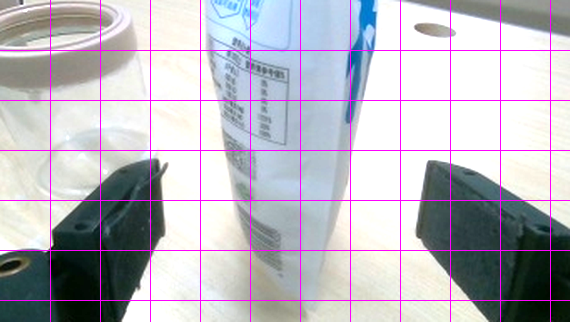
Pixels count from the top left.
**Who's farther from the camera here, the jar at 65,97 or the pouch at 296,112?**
the jar

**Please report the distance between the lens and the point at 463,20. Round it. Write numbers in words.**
forty-six centimetres

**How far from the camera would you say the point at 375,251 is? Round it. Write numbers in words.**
twenty centimetres

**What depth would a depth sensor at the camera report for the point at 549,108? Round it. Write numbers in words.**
thirty-two centimetres

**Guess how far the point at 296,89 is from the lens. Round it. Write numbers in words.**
ten centimetres

